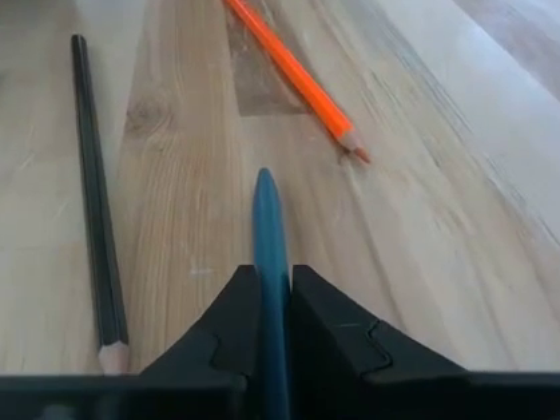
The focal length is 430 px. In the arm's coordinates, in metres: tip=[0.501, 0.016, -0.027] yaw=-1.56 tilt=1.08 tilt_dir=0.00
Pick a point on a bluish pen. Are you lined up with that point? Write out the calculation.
Bluish pen: pixel (267, 238)
Spot straight below the gripper: (274, 280)
Error right in the picture ≈ -0.001 m
Error up in the picture ≈ 0.010 m
Picture right, in the arm's axes = (cos(yaw), sin(yaw)) = (cos(-1.56), sin(-1.56)) = (0.011, -1.000)
Picture up, in the arm's axes = (-sin(yaw), cos(yaw)) = (1.000, 0.011)
Move = error right × picture right + error up × picture up = -0.001 × (0.011, -1.000) + 0.010 × (1.000, 0.011) = (0.010, 0.001) m
New position = tip + move = (0.501, 0.016) + (0.010, 0.001) = (0.511, 0.017) m
Length of the move = √(0.010² + 0.001²) = 0.010 m
Lined up (within 0.02 m)? 0.010 < 0.02, so yes
